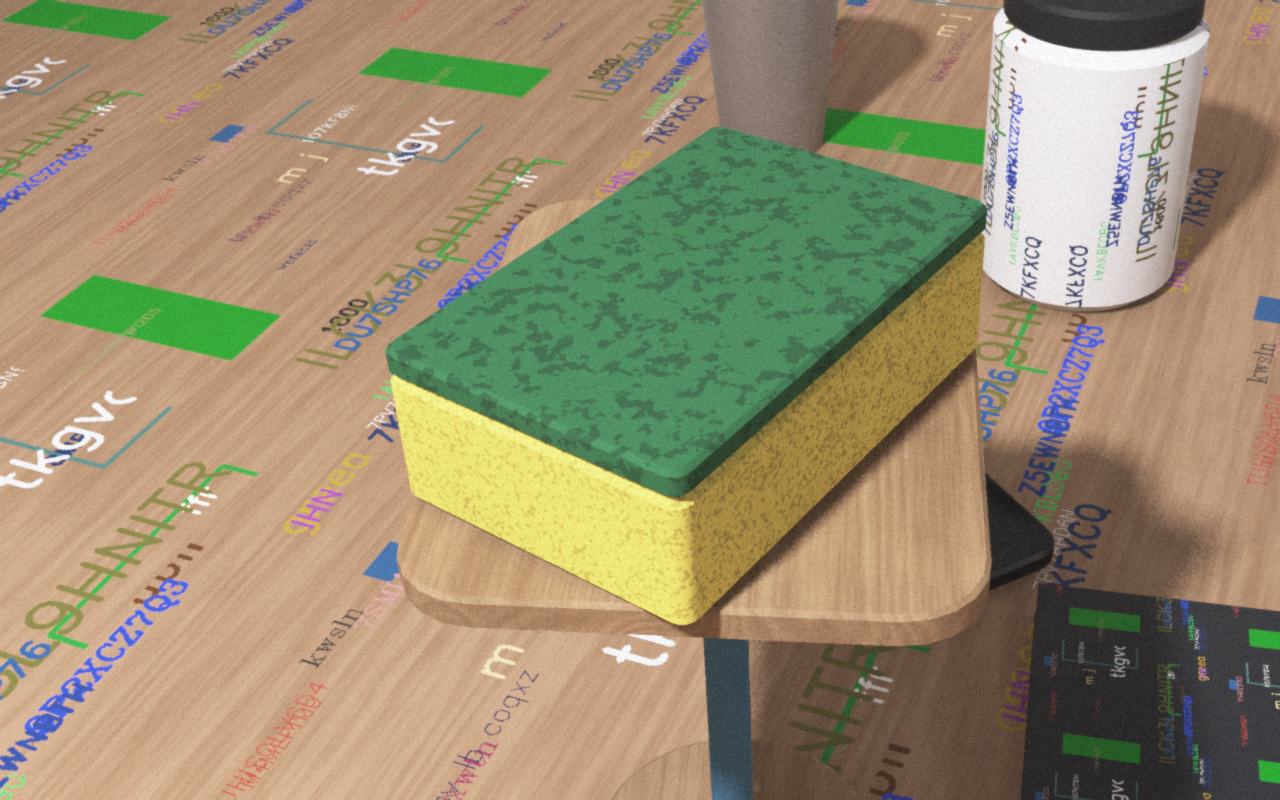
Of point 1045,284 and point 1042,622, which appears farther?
point 1045,284

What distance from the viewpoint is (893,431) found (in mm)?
332

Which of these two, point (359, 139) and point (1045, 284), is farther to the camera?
point (359, 139)

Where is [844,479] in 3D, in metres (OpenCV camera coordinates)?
(0.040, 0.016, 0.320)

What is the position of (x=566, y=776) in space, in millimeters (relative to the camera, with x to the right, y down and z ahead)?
(-22, 112, 480)

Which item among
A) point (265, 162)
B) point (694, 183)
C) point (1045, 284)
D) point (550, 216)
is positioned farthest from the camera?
point (265, 162)

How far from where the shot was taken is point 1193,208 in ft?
2.373

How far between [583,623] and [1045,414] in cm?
35.2

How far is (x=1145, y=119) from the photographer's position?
0.606m

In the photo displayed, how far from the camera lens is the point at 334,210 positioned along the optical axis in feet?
2.529

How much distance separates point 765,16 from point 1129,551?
309 mm

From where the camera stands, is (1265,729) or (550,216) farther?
(1265,729)

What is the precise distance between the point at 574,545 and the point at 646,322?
0.044 metres

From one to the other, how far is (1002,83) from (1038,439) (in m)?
0.141

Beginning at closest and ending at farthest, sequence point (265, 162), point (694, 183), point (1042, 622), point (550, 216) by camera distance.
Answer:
point (694, 183) < point (550, 216) < point (1042, 622) < point (265, 162)

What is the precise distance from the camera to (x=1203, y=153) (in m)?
0.764

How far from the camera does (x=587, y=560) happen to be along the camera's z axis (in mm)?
294

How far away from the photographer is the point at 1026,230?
64.6 centimetres

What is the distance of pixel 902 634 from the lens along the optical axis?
0.290 m

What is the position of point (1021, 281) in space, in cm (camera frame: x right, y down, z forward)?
(15.6, -4.8, 66.0)

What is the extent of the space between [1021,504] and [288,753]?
0.859 ft

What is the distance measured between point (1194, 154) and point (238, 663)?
0.500 metres

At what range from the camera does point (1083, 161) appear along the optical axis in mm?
617
